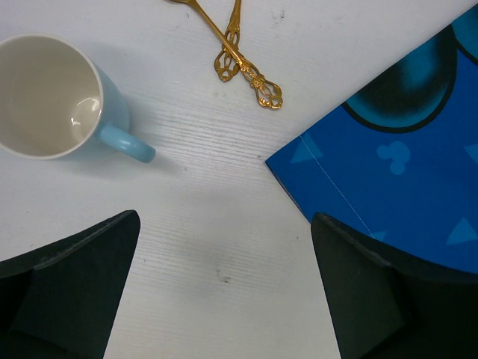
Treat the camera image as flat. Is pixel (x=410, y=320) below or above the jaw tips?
below

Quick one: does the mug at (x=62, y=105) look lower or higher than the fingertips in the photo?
higher

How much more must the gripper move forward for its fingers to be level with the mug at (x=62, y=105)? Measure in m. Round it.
roughly 0.14 meters

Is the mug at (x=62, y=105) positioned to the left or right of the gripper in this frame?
left

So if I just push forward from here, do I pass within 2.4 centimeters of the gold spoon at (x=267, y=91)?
no

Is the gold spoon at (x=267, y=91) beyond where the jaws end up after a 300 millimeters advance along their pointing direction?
no

